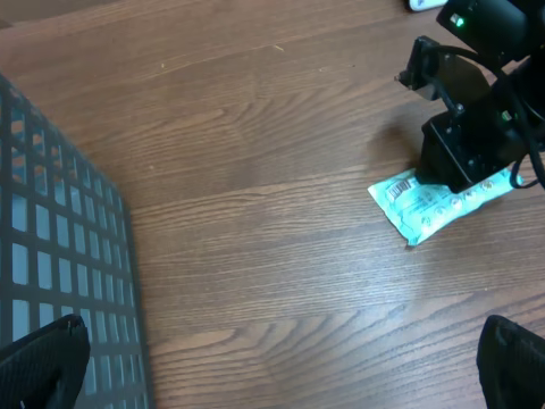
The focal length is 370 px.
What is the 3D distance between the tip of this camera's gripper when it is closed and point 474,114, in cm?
28.1

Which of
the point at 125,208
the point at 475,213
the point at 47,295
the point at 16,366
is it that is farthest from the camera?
the point at 125,208

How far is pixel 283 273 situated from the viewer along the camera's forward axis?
41.5 centimetres

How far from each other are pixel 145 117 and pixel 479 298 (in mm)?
469

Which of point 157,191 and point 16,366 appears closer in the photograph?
point 16,366

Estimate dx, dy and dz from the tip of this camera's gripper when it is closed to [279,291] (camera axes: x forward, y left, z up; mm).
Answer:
(314, -8, -62)

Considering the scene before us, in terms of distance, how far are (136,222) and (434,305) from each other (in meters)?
0.360

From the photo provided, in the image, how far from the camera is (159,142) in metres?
0.499

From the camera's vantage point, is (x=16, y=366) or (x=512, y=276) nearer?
(x=16, y=366)

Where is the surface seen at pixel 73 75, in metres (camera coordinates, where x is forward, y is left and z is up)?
(0.566, 0.306, 0.198)

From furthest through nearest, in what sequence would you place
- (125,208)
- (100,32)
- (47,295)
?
1. (100,32)
2. (125,208)
3. (47,295)

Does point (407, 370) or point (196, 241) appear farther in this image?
point (196, 241)

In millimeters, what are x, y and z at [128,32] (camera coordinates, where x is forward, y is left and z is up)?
(577, 225, 269)

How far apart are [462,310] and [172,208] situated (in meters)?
0.349

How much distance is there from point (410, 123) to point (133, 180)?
36.0 cm

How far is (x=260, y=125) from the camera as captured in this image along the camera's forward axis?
48.2 centimetres

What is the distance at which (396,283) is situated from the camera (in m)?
0.392

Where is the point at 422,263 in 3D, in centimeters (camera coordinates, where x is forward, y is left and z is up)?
(39.4, -16.2, -6.3)

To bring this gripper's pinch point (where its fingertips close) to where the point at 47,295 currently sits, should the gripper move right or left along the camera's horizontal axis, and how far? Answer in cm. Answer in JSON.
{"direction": "left", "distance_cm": 15.2}

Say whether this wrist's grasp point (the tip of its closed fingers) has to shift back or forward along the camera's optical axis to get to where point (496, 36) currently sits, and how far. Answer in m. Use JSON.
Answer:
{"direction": "forward", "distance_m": 0.140}

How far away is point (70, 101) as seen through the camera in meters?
0.550

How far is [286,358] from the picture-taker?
1.266 ft

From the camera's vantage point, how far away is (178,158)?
486 mm

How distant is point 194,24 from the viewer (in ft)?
1.837

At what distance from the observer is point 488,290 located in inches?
14.75

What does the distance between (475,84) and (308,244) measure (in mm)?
228

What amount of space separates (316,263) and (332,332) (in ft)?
0.247
